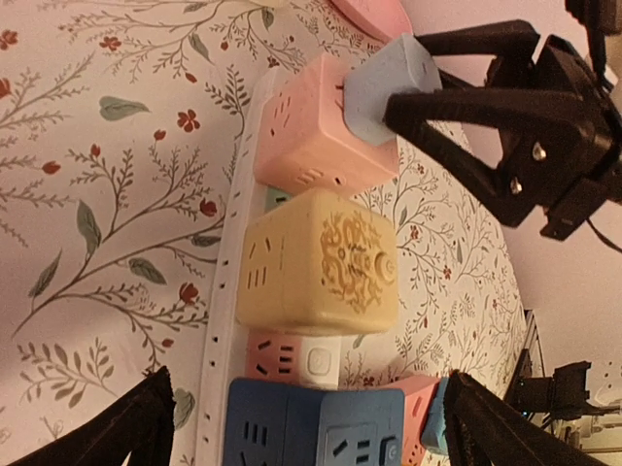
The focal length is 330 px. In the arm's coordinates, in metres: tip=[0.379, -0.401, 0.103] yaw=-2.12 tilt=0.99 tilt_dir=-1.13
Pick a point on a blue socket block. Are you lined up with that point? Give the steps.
Blue socket block: pixel (282, 424)
Where the gripper would land if it went straight down: (209, 370)
Gap right in the picture ≈ 0.006 m
Gap up in the picture ≈ -0.016 m
Picture right, in the arm's axes = (cos(yaw), sin(yaw)) = (cos(-2.12), sin(-2.12)) = (-0.522, -0.853)
Picture up, in the arm's axes = (-sin(yaw), cos(yaw)) = (0.853, -0.522)
Move = gap right × picture right + gap up × picture up = 0.006 × (-0.522, -0.853) + (-0.016) × (0.853, -0.522) = (-0.017, 0.003) m
Goal = tip + move = (0.379, -0.401) + (-0.017, 0.003) = (0.362, -0.398) m
Length of the move = √((-0.017)² + 0.003²) = 0.017 m
Lined up (within 0.02 m)? 0.017 < 0.02, so yes
